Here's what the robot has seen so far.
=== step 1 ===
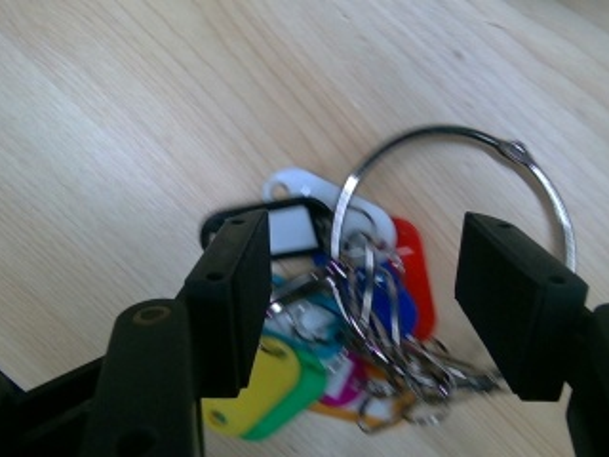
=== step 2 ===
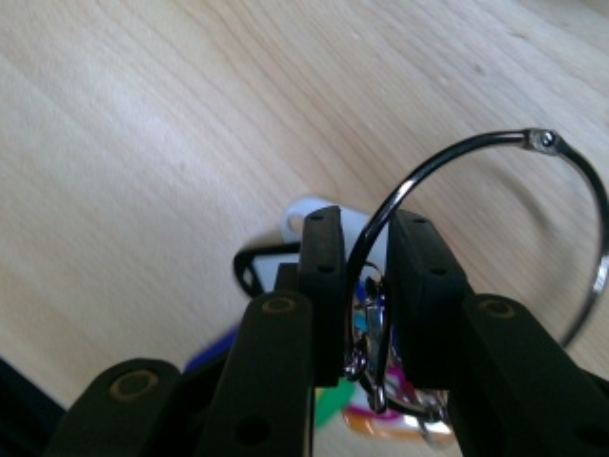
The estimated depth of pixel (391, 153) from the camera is 14cm.
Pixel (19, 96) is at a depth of 15cm.
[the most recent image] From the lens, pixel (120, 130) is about 15cm away.
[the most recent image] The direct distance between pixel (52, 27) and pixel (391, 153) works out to 12cm.
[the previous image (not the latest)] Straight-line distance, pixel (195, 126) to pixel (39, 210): 6cm.
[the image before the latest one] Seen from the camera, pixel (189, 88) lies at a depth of 14cm.
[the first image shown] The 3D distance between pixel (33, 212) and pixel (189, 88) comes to 7cm.
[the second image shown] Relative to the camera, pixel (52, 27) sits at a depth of 14cm.
